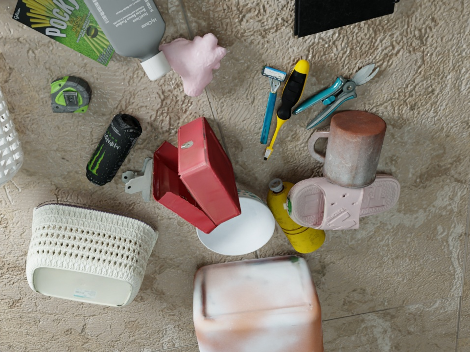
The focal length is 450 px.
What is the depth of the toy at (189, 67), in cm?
68.2
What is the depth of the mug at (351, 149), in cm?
76.7
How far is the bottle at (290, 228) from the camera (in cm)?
85.6
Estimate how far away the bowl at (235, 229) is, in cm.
85.4
